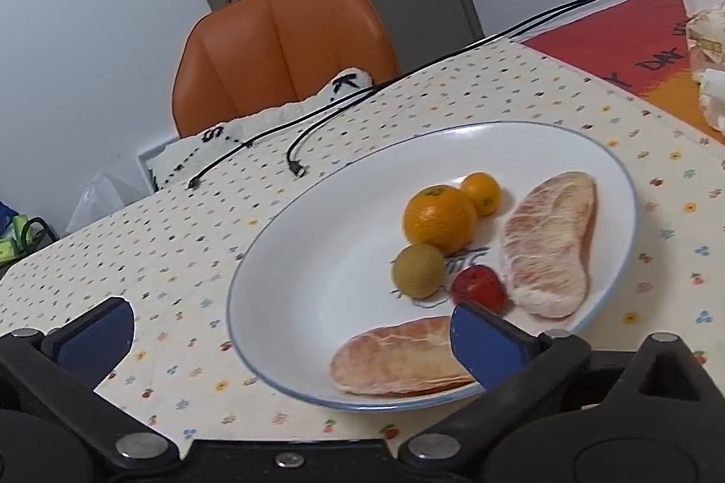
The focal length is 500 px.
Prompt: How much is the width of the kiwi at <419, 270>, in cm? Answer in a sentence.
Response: In reality, the kiwi at <419, 270> is 2.7 centimeters wide.

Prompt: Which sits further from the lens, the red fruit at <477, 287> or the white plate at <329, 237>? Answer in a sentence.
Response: Given the white plate at <329, 237> and the red fruit at <477, 287>, the farther one from the lens is the white plate.

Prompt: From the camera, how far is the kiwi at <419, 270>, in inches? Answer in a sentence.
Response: Relative to the camera, the kiwi at <419, 270> sits at a depth of 8.9 inches.

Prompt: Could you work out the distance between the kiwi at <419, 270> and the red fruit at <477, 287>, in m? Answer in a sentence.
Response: The straight-line distance between the kiwi at <419, 270> and the red fruit at <477, 287> is 0.034 meters.

